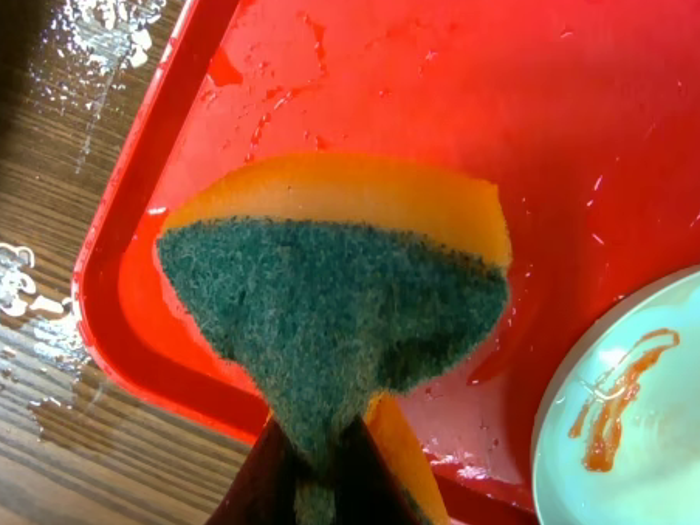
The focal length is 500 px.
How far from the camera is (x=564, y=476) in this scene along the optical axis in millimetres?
256

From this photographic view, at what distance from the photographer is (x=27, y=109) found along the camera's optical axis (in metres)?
0.184

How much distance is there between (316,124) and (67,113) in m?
0.096

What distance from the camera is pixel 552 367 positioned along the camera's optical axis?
24.1 centimetres

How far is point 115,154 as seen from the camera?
0.192m

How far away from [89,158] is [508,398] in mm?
213

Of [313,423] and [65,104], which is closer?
[313,423]

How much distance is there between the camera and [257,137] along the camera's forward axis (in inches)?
7.70

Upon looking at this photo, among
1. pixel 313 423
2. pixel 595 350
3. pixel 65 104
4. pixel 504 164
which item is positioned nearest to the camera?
pixel 313 423

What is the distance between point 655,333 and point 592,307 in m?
0.032

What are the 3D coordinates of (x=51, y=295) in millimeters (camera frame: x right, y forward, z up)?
(-127, 205, -14)

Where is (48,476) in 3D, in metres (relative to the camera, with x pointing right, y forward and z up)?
(-0.144, 0.230, -0.102)

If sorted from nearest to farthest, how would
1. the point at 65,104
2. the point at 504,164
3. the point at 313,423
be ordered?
the point at 313,423 < the point at 65,104 < the point at 504,164

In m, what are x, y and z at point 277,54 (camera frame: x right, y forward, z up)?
(-0.027, 0.188, 0.078)

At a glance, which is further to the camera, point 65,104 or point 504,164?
point 504,164

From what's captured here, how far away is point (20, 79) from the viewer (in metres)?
0.180

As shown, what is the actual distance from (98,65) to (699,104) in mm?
239

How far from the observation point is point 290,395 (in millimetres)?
79

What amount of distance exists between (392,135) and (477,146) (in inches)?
1.39

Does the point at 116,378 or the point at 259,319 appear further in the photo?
the point at 116,378

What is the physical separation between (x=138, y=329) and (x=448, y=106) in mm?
158

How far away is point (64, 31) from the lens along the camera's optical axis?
178 mm

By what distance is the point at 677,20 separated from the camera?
0.201m
